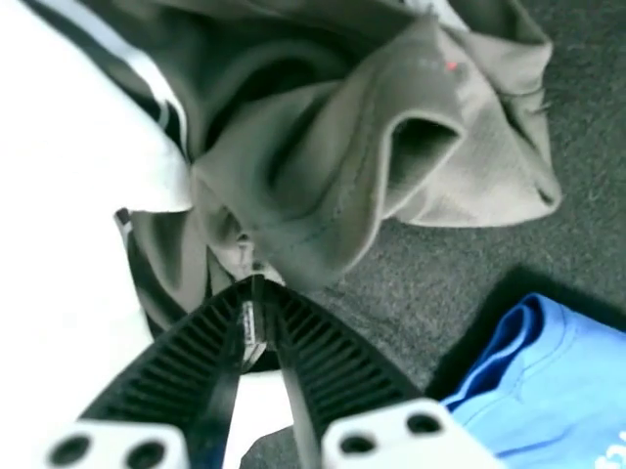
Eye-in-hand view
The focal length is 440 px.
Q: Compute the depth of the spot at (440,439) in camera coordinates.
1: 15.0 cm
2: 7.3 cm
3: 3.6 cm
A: 2
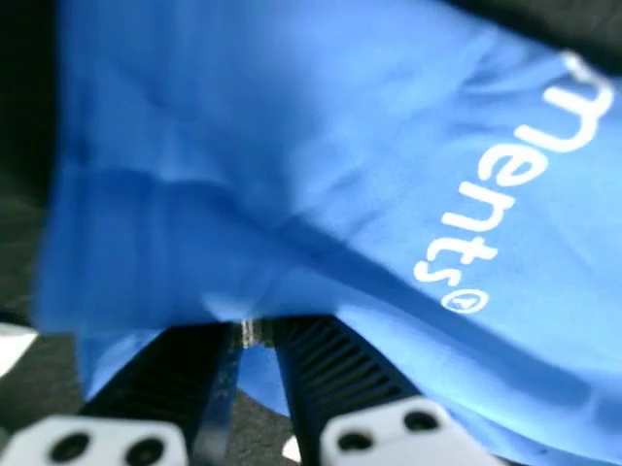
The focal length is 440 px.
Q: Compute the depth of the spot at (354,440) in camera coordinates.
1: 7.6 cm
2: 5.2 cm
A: 1
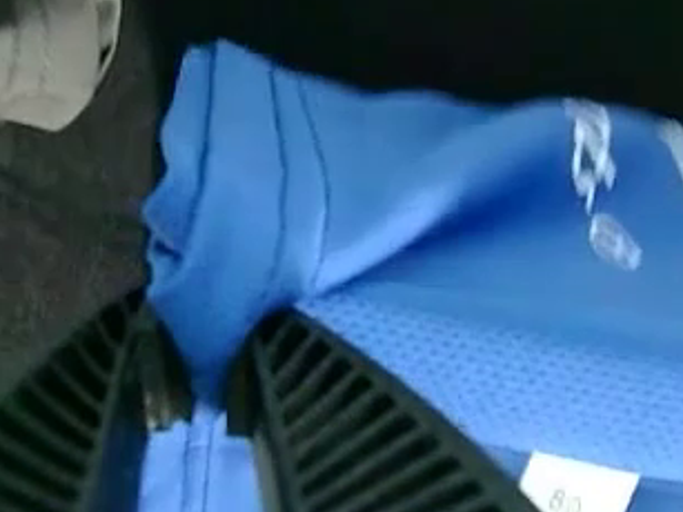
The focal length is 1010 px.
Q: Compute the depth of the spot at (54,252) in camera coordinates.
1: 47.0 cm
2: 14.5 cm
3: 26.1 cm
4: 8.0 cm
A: 3
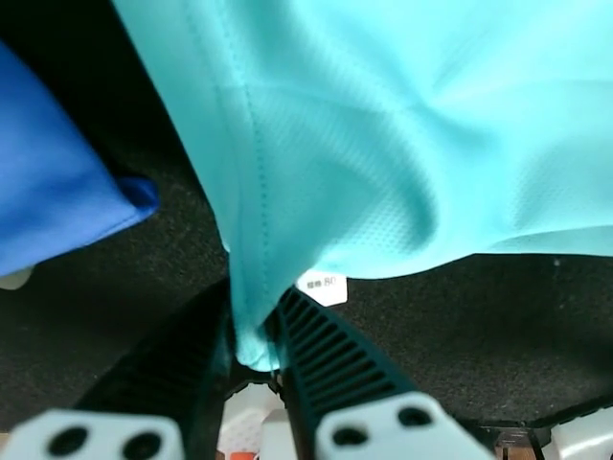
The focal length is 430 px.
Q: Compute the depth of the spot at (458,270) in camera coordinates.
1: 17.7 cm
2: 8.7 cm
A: 1
